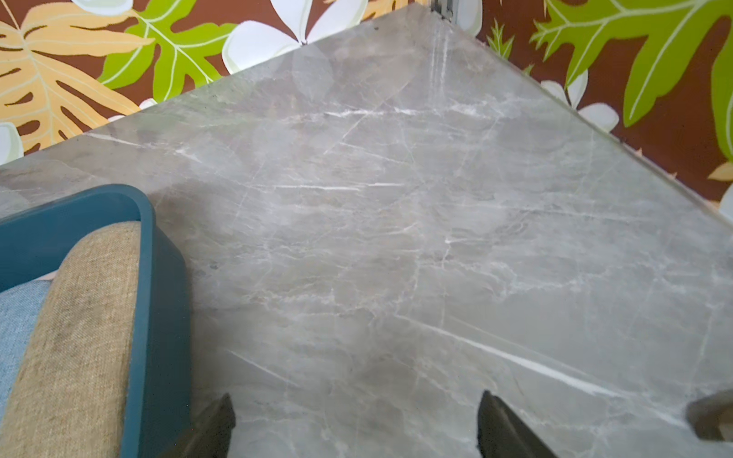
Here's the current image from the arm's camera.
From where the picture was taken, the spot at (16, 110) is about 37 cm away.
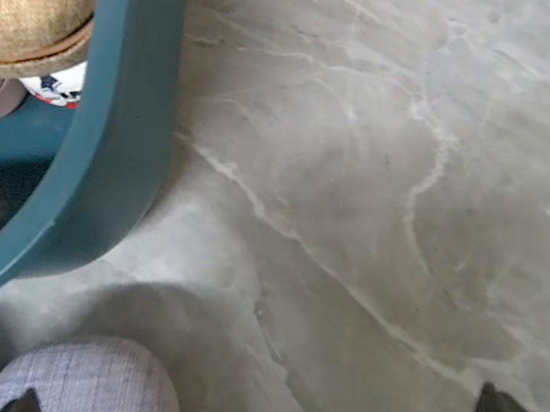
From where the picture was taken, the spot at (399, 383) is about 15 cm away.
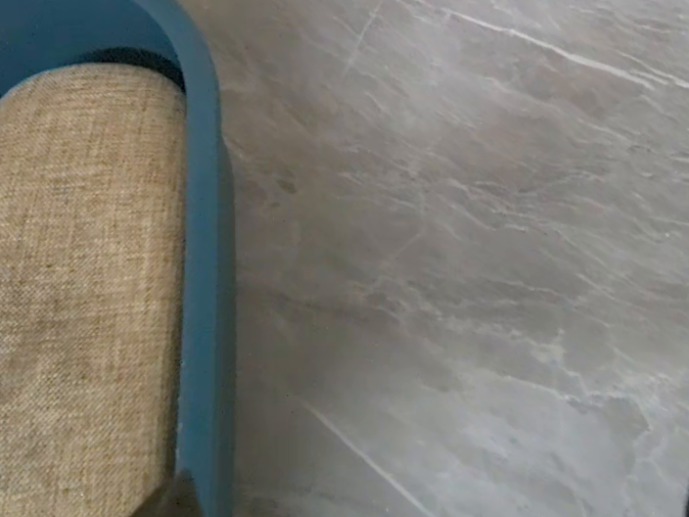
From where the picture was taken, the spot at (395, 263) is about 23 cm away.
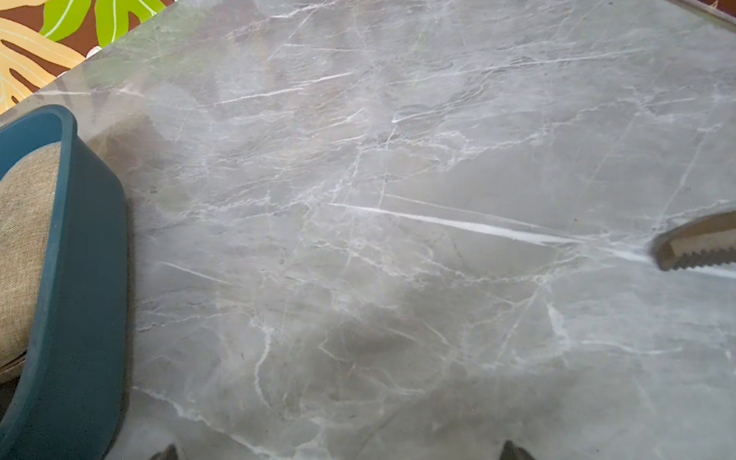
From where the picture was taken, the spot at (632, 409) is about 16 cm away.
